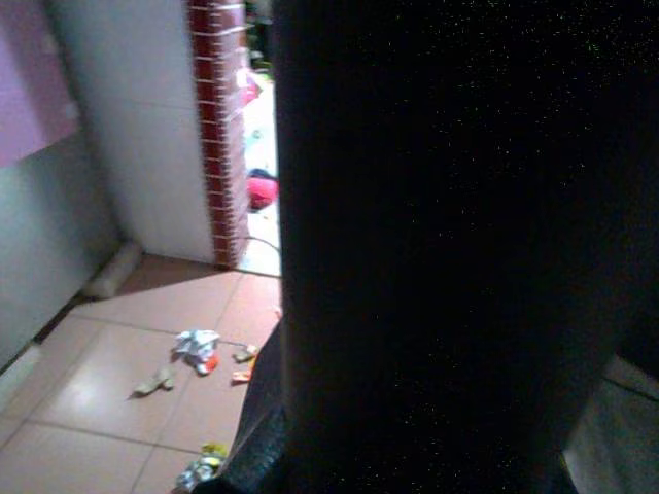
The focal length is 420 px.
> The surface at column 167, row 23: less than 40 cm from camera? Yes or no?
No.
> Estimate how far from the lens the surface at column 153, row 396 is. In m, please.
Approximately 0.930 m.
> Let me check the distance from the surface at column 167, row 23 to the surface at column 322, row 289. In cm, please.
Approximately 104.5 cm.
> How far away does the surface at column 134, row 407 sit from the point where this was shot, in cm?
Approximately 90.8 cm.
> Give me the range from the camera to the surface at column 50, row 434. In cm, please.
Approximately 85.2 cm.
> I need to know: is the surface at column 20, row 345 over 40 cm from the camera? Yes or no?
Yes.
